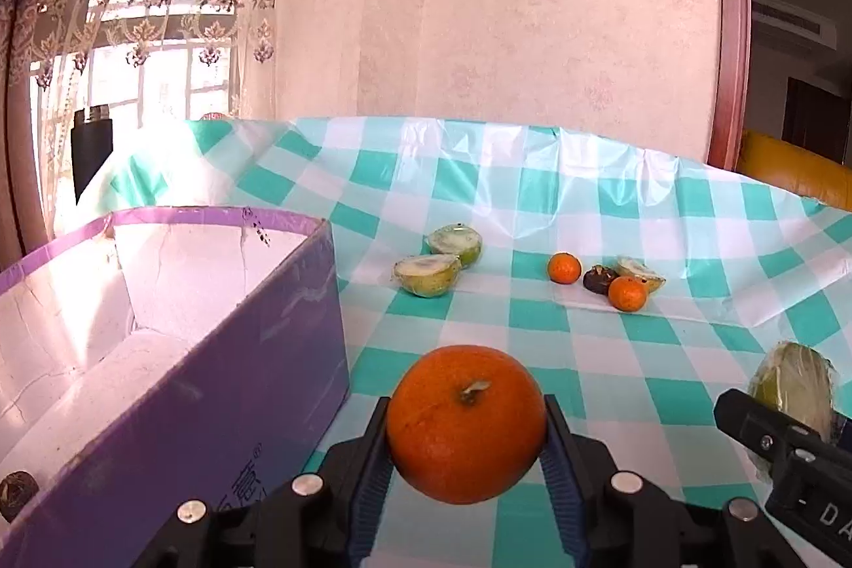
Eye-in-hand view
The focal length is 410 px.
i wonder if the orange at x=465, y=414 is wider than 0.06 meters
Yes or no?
No.

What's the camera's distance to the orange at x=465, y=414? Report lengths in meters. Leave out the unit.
0.093

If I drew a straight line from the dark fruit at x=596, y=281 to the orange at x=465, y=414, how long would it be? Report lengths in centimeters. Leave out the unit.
37.5

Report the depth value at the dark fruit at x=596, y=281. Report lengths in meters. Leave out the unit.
0.436

